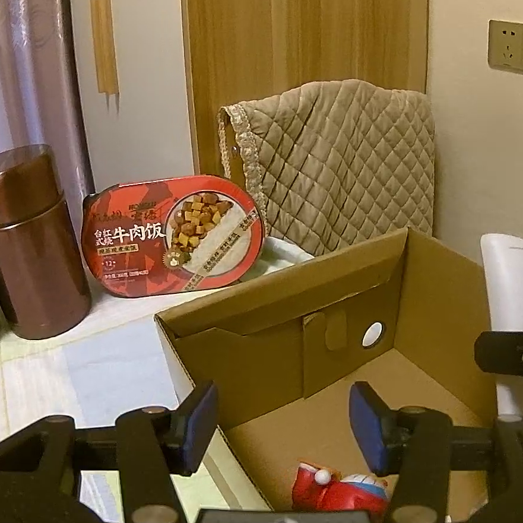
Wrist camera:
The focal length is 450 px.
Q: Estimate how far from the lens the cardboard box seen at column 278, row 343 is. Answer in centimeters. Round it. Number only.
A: 32
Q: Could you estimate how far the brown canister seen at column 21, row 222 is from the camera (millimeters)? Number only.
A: 381
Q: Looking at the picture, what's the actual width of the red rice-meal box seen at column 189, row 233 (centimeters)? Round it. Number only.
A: 13
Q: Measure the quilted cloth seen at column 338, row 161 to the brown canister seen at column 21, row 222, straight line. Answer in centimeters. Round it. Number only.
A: 45
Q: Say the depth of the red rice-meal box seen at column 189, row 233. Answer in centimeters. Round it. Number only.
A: 49
